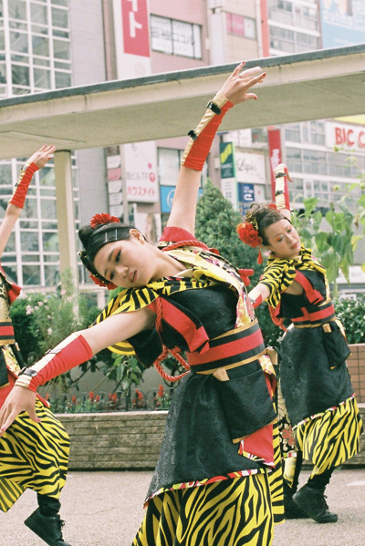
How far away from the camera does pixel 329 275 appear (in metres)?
13.4

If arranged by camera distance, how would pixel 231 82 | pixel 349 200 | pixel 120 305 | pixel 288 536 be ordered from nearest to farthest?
1. pixel 120 305
2. pixel 231 82
3. pixel 288 536
4. pixel 349 200

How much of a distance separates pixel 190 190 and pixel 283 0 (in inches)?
2353

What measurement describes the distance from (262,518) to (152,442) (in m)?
5.93

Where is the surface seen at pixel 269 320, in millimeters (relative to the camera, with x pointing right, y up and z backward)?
(917, -499, -12180)

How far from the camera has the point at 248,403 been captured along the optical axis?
163 inches

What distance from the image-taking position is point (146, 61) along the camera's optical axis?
4793 centimetres

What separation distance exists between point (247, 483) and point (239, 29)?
5423 centimetres

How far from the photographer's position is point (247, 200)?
2114 inches

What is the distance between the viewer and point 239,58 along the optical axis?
183 ft

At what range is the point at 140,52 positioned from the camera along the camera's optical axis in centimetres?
4793

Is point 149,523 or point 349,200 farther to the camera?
point 349,200

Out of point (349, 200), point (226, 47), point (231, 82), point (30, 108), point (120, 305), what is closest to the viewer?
point (120, 305)

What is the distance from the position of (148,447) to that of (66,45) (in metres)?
37.4

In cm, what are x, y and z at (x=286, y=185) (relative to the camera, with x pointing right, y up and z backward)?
(64, 54, -715)

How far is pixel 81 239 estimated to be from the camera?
414cm

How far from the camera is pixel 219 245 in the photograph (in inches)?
1374

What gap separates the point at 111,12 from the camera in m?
47.4

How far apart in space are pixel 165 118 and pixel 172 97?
119 cm

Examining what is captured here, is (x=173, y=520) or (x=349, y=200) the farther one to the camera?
(x=349, y=200)

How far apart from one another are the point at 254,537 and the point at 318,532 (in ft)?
8.58

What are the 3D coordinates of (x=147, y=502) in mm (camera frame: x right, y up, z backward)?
(-129, -838, -4189)

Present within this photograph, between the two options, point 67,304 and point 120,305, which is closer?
point 120,305
